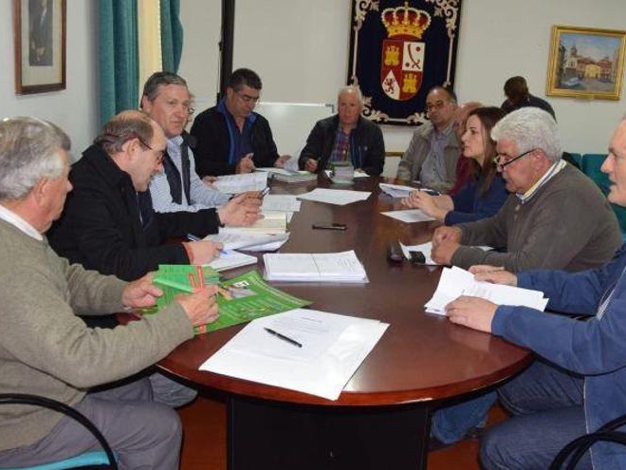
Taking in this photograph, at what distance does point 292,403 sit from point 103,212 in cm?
101

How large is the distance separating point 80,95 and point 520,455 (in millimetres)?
2873

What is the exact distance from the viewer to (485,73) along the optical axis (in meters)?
6.56

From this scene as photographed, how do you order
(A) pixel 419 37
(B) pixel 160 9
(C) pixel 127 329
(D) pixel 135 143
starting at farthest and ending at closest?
(A) pixel 419 37 → (B) pixel 160 9 → (D) pixel 135 143 → (C) pixel 127 329

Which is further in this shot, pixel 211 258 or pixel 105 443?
pixel 211 258

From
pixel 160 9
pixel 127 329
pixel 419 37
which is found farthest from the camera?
pixel 419 37

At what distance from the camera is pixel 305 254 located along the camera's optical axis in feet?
7.39

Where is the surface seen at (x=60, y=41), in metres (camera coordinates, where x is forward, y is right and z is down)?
(3.14, -1.20, -0.92)

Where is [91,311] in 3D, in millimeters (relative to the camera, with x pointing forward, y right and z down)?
(1793, -600, 208)

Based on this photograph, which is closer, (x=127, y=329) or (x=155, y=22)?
(x=127, y=329)

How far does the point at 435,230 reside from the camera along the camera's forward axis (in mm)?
2796

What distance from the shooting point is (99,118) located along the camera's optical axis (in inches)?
147

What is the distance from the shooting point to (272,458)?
1.78 meters

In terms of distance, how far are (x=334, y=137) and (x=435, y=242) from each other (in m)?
2.64

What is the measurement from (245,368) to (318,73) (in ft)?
17.7

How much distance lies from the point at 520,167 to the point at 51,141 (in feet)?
5.18

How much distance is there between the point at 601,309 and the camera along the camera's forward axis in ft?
5.51

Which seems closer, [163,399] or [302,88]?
[163,399]

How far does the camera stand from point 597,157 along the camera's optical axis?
6.54 meters

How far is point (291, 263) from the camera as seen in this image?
212cm

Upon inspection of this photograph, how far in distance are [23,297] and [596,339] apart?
4.16ft

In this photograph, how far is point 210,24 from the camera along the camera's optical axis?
615cm

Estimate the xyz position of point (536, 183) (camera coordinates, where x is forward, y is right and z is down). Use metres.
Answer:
(2.33, 0.81, -0.18)
